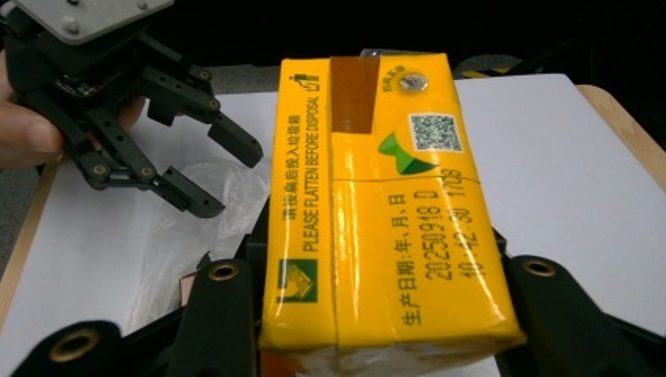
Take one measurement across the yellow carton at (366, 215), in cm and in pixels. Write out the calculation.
Physical size ~ 4.6 cm
Edge pixels: (271, 219), (486, 212)
Size in pixels = sqrt((486 - 271)**2 + (219 - 212)**2) = 215 px
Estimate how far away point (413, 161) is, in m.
0.078
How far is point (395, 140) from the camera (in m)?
0.081
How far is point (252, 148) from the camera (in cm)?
22.7
